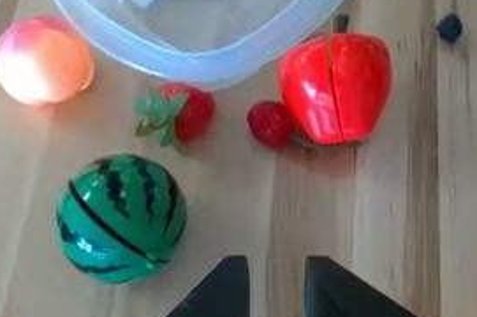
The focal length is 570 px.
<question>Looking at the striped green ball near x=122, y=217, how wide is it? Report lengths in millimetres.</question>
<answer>Approximately 58mm</answer>
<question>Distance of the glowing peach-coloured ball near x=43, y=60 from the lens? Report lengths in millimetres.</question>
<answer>Approximately 308mm</answer>
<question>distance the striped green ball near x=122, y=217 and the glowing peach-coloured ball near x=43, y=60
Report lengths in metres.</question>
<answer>Approximately 0.115m</answer>
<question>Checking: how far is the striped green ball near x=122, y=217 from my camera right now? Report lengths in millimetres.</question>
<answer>Approximately 250mm</answer>
